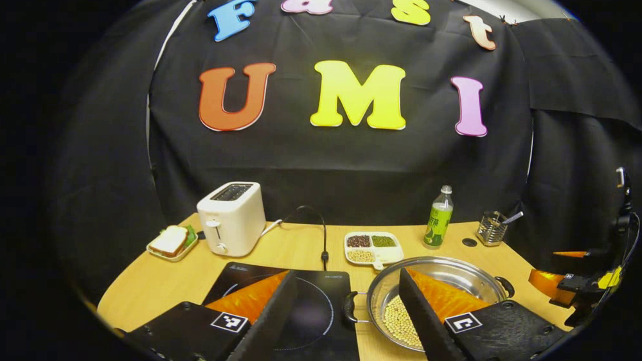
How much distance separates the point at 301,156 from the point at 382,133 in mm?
299

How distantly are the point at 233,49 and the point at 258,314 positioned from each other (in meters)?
0.95

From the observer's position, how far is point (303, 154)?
0.72 m

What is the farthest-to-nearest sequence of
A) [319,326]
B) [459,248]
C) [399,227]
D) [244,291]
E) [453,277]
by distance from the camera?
[399,227]
[459,248]
[453,277]
[319,326]
[244,291]

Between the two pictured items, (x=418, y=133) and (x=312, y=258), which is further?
(x=418, y=133)

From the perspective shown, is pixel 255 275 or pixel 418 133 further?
pixel 418 133

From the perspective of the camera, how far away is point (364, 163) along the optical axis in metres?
0.71

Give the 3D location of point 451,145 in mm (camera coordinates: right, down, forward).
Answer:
(486, -156, 652)

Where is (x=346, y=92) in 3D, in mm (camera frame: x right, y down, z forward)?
(81, -355, 667)

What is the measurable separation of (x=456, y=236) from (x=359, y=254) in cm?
34.9

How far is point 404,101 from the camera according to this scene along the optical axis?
25.75 inches

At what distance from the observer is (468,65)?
1.823 feet

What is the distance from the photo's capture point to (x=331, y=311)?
27.6cm

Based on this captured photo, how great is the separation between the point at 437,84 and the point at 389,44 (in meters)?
0.26

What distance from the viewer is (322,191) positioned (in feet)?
2.42

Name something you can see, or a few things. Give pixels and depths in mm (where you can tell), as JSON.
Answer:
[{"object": "steel pot", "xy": [451, 270], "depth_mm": 313}, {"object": "sandwich plate", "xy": [168, 243]}, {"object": "green bottle", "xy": [437, 219], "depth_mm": 458}, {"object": "wire holder", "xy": [493, 230]}, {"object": "black induction cooktop", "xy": [310, 310], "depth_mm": 278}, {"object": "white toaster", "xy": [231, 216], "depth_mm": 439}]

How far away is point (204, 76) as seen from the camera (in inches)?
25.61

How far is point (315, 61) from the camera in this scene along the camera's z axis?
25.15 inches
